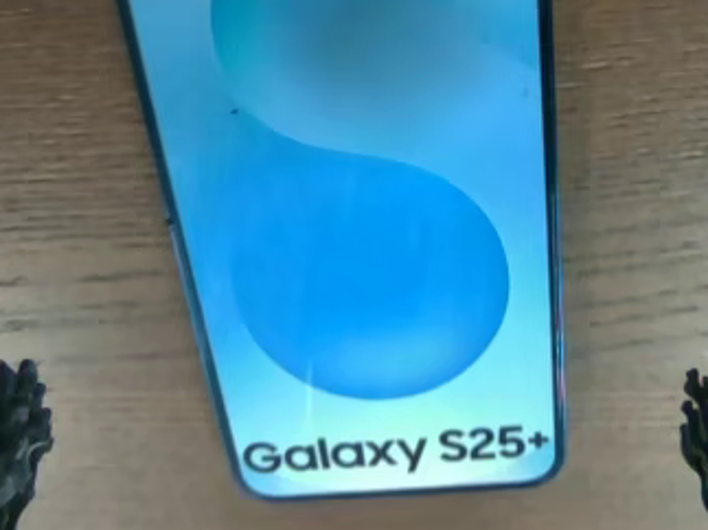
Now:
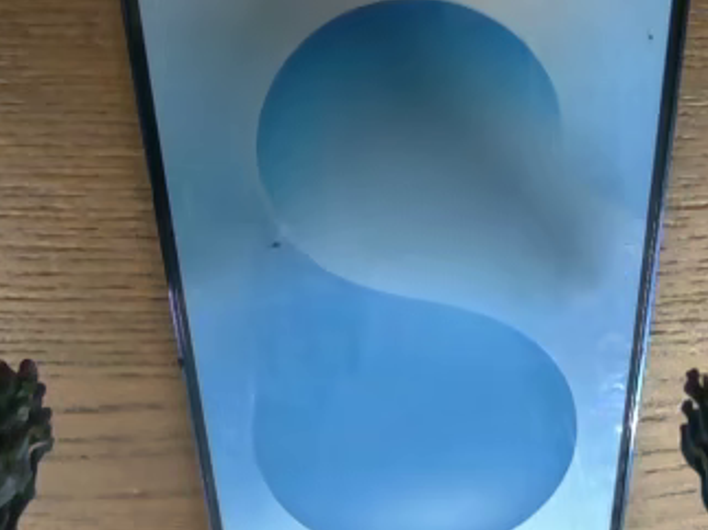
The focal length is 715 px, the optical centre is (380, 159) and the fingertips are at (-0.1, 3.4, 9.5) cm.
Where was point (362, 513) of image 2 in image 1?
[335, 360]
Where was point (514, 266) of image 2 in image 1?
[433, 118]
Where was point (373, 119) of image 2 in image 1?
out of view
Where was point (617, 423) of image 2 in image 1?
[542, 263]
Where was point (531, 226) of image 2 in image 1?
[443, 81]
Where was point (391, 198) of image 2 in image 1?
[325, 63]
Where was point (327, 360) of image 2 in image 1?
[290, 216]
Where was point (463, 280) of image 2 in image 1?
[393, 134]
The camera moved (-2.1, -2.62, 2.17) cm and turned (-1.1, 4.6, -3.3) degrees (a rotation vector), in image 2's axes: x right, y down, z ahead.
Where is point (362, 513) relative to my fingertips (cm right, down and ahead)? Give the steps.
Same point in image 1: (335, 360)
Lens distortion: small
With the camera's turn undone = (335, 360) rotated by (1.1, -4.6, 3.3) degrees = (266, 342)
Parallax in y = 342 − 513 = -171 px
Pixels from centre = 342 − 159 = 183 px
Depth = (focal length × move down − pixels from centre × move ahead) / parallax = (715 × (-2.62) − 183 × 2.17) / (-171) = (-1873.3 − 397.11) / (-171) = -2270.41 / (-171) = 13.3 cm
Right of the camera = (x − centre x) × depth / focal length = (362 − 380) × 13.3 / 715 = -0.3 cm
Down from the camera = (y − centre y) × depth / focal length = (513 − 159) × 13.3 / 715 = 6.6 cm
From the fingertips = (right, down, depth) − fingertips = (-0.3, 6.6, 13.3) − (-0.1, 3.4, 9.5) = (-0.2, 3.2, 3.8) cm
Would closing now pinch that exact spot? no
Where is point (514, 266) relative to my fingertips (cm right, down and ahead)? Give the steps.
Same point in image 1: (433, 118)
Lens distortion: small
With the camera's turn undone = (433, 118) rotated by (1.1, -4.6, 3.3) degrees = (378, 106)
Parallax in y = 106 − 266 = -160 px
Pixels from centre = 106 − 159 = -53 px
Depth = (focal length × move down − pixels from centre × move ahead) / parallax = (715 × (-2.62) − (-53) × 2.17) / (-160) = (-1873.3 − (-115.01)) / (-160) = -1758.29 / (-160) = 11.0 cm
Right of the camera = (x − centre x) × depth / focal length = (514 − 380) × 11.0 / 715 = 2.1 cm
Down from the camera = (y − centre y) × depth / focal length = (266 − 159) × 11.0 / 715 = 1.6 cm
From the fingertips = (right, down, depth) − fingertips = (2.1, 1.6, 11.0) − (-0.1, 3.4, 9.5) = (2.2, -1.8, 1.5) cm
Would closing now pinch that exact spot? no
